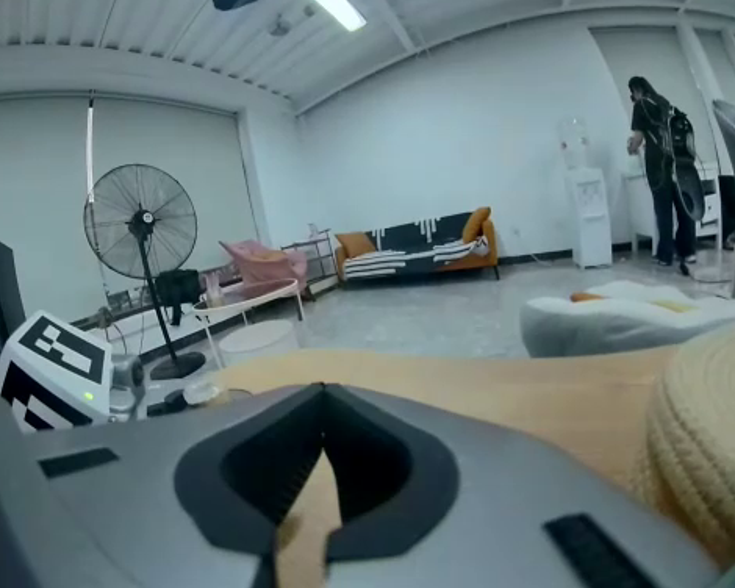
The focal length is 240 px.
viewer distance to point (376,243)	3.107 m.
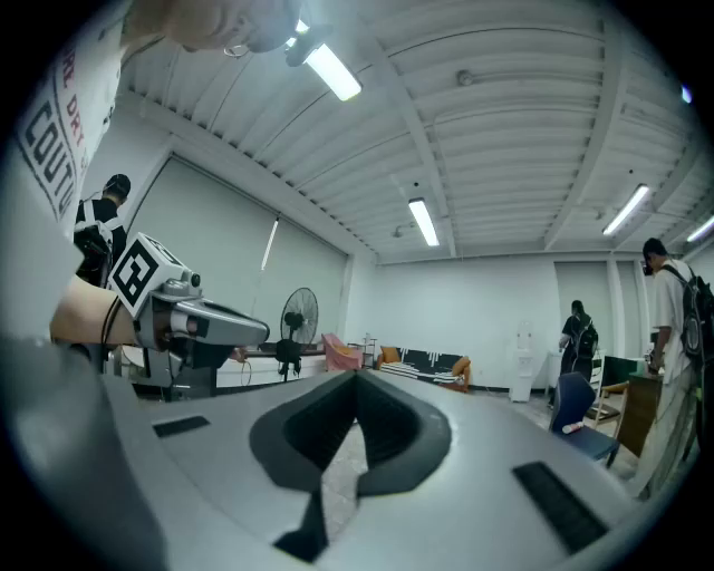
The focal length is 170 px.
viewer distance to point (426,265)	3.849 m.
